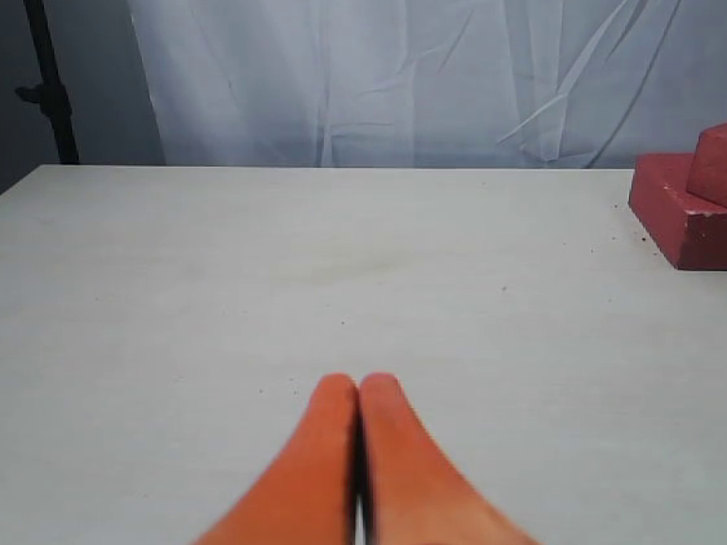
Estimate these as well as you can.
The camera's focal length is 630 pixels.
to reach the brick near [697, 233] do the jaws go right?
yes
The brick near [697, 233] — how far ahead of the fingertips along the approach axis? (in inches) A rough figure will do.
~14 inches
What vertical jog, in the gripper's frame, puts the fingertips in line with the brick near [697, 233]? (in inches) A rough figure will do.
down 3 inches
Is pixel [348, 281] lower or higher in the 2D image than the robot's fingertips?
higher
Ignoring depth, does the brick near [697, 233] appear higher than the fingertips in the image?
yes
